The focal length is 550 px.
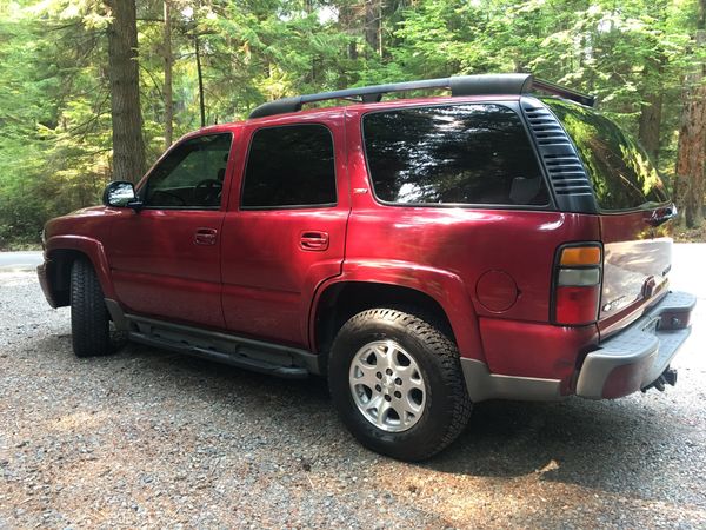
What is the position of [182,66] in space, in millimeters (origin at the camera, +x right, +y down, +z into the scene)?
(-4228, -4930, 13664)

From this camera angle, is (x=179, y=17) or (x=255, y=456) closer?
(x=255, y=456)

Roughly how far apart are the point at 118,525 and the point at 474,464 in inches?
70.4

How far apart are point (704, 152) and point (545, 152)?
14.4m

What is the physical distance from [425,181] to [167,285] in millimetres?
2222

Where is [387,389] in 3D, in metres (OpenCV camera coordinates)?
(0.19, 0.68, 3.02)

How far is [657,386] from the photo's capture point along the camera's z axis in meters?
3.21

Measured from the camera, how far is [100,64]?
1239cm

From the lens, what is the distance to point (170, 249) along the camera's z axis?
4047mm

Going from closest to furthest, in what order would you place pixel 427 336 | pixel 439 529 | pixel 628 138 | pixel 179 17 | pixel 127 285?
pixel 439 529, pixel 427 336, pixel 628 138, pixel 127 285, pixel 179 17

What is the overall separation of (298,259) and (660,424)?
2491mm

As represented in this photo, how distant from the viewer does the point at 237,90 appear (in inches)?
505

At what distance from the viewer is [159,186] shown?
431cm

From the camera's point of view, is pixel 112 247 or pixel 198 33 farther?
pixel 198 33

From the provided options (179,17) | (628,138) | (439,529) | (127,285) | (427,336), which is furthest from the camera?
(179,17)

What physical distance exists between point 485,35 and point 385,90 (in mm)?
11839

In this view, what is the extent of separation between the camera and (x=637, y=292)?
117 inches

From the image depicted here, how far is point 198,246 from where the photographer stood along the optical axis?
385 cm

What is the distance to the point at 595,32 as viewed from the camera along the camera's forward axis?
12.8m

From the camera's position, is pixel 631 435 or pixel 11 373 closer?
pixel 631 435

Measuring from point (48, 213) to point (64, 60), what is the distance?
5800 millimetres

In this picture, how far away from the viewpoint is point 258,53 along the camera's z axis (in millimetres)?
11070

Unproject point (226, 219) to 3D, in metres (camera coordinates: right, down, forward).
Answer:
(-0.85, -0.31, 3.71)
